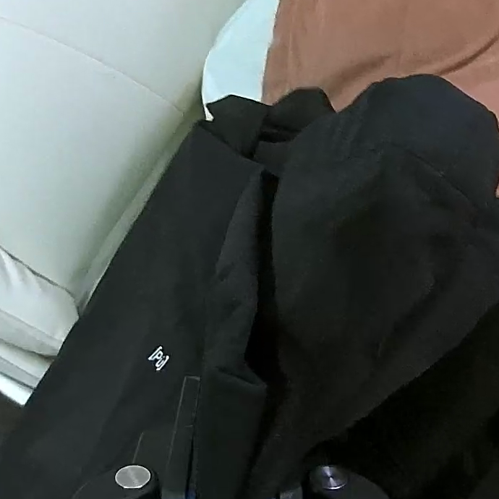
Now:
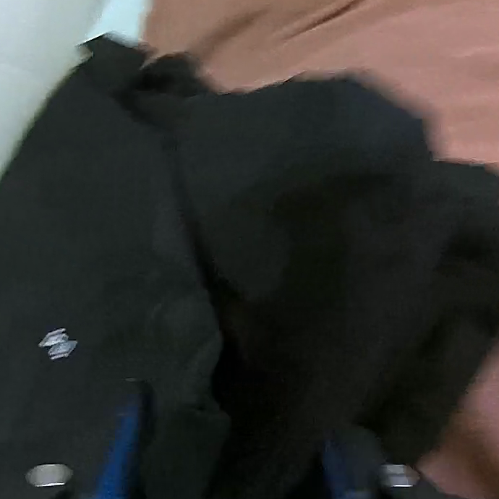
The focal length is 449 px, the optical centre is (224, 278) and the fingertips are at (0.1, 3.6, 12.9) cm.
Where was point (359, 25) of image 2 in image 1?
[484, 81]
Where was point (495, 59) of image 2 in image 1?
out of view
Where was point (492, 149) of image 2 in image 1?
out of view
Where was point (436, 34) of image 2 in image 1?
out of view
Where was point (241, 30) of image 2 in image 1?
[368, 72]
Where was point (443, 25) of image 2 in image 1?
out of view
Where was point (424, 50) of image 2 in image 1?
out of view
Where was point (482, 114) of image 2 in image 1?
out of view
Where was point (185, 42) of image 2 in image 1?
[313, 78]
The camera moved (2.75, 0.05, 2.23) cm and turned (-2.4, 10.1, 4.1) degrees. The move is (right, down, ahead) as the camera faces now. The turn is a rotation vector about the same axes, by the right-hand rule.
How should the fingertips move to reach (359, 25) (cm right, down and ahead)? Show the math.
Match in image 1: (484, 81)
Lens distortion: too large to triangulate
Depth ≈ 17.2 cm
Right of the camera ≈ 6.1 cm
Down from the camera ≈ -11.4 cm
From the fingertips = (right, down, depth) − fingertips = (6.1, -11.4, 17.2) − (0.1, 3.6, 12.9) = (6.0, -15.0, 4.3) cm
Between the fingers? no
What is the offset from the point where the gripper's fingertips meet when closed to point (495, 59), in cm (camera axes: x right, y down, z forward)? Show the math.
Match in image 1: out of view, so can't triangulate
Depth ≈ 11.9 cm
Right of the camera ≈ 9.3 cm
Down from the camera ≈ -7.5 cm
From the fingertips = (right, down, depth) − fingertips = (9.3, -7.5, 11.9) − (0.1, 3.6, 12.9) = (9.2, -11.1, -1.0) cm
Between the fingers? no
